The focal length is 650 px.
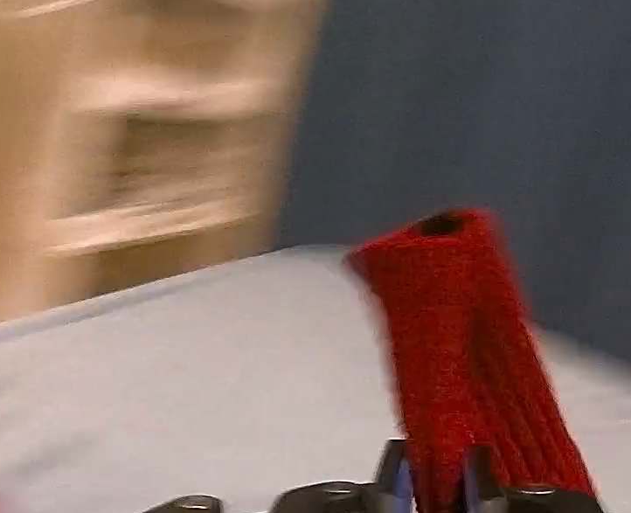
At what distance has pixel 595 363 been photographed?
1053mm

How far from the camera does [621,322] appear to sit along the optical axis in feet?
3.48

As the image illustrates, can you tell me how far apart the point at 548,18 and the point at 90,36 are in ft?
2.49

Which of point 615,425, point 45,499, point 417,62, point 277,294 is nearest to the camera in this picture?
point 45,499

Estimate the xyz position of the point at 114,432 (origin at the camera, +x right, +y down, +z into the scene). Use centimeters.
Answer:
(-18.5, 15.2, 55.6)

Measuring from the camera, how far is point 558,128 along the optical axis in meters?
1.07

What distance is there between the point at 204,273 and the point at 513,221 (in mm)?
544

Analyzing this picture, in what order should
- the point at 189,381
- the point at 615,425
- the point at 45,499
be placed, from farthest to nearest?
the point at 615,425, the point at 189,381, the point at 45,499

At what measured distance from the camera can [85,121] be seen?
0.94 metres

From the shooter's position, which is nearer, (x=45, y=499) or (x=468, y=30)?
(x=45, y=499)

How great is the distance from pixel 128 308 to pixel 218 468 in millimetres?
330

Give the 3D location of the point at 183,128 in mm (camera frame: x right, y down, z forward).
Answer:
(-242, -229, 1146)

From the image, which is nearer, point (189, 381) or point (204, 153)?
point (189, 381)

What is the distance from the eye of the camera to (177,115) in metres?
1.12

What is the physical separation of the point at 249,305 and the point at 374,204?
416 mm

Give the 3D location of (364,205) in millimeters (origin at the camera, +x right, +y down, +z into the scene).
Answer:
(92, -98, 1264)

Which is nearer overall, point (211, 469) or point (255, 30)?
point (211, 469)

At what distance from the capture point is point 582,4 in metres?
1.01

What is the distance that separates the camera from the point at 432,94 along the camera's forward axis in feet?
3.83

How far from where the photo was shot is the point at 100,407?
583 millimetres

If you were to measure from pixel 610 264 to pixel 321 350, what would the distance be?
55.9 cm

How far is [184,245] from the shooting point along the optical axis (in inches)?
48.92

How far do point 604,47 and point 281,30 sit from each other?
0.62 metres
